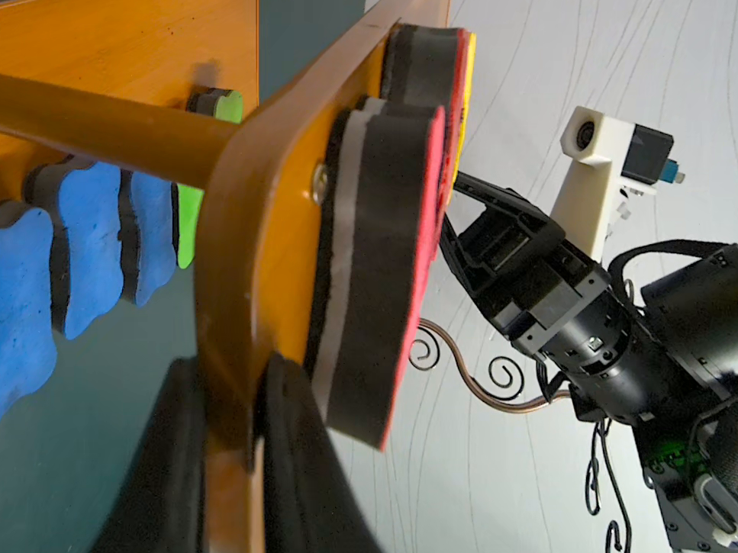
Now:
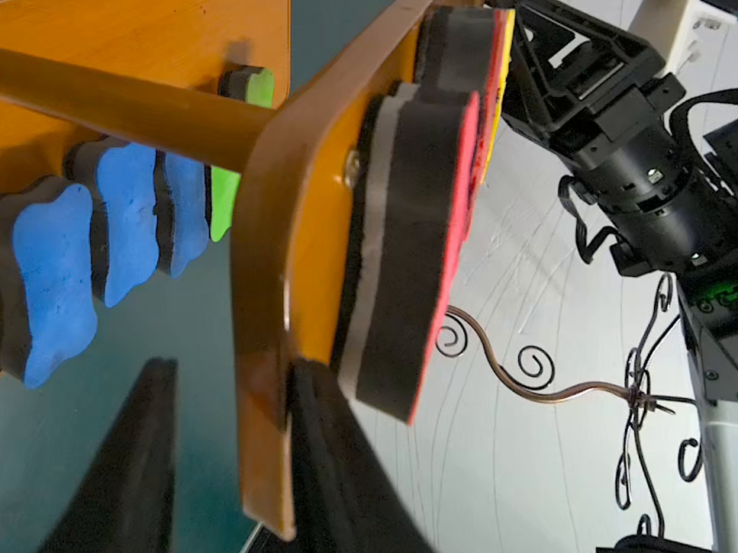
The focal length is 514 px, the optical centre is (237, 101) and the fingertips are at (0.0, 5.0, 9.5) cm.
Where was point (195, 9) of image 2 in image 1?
[162, 31]
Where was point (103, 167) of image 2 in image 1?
[65, 191]
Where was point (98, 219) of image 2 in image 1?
[58, 245]
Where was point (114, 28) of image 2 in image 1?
[78, 48]
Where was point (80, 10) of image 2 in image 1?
[42, 28]
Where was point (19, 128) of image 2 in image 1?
out of view
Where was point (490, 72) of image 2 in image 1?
[455, 89]
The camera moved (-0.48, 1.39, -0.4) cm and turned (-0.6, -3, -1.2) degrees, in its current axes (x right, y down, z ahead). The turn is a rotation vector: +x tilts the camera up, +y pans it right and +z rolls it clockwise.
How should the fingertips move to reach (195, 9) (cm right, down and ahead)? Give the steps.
In image 1: (162, 31)
Lens distortion: small, but non-square pixels can throw off triangulation
Depth by eye: about 28.6 cm
Right of the camera: about -2.3 cm
Down from the camera: about -4.8 cm
From the fingertips = (right, down, depth) - fingertips = (-2.3, -4.8, 28.6) - (0.0, 5.0, 9.5) = (-2.3, -9.8, 19.1) cm
Would the fingertips close on that exact spot? no
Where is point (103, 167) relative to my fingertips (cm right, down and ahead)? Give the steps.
In image 1: (65, 191)
Lens distortion: small, but non-square pixels can throw off triangulation
Depth by eye: about 21.2 cm
Right of the camera: about -5.5 cm
Down from the camera: about 2.5 cm
From the fingertips = (right, down, depth) - fingertips = (-5.5, 2.5, 21.2) - (0.0, 5.0, 9.5) = (-5.5, -2.5, 11.7) cm
Would the fingertips close on that exact spot? no
